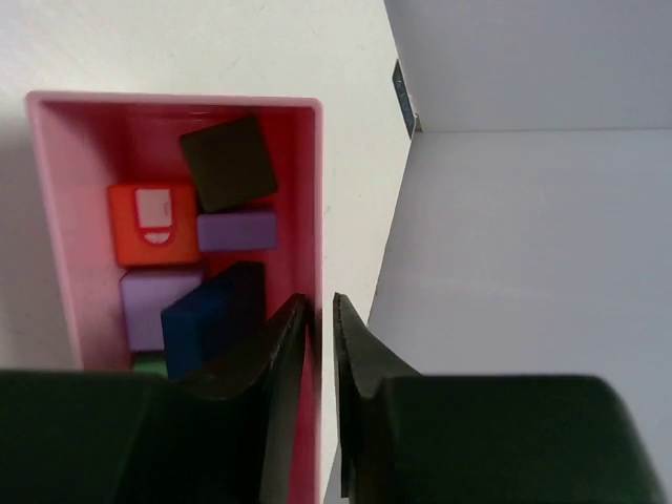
Would the dark block near (227, 156) sit on the left once the photo is rotated through 180 degrees?
Answer:
no
Could the gripper sweep through the whole left half of the photo and hit the blue block near (223, 310)?
Answer:
yes
Would the dark block near (227, 156) survive a crop that discards the left half of the image?
Answer:
no
Picture a shutter sliding up over the image from the bottom. Which gets covered first: the blue block near (223, 310) or the dark block near (227, 156)?
Answer:
the blue block
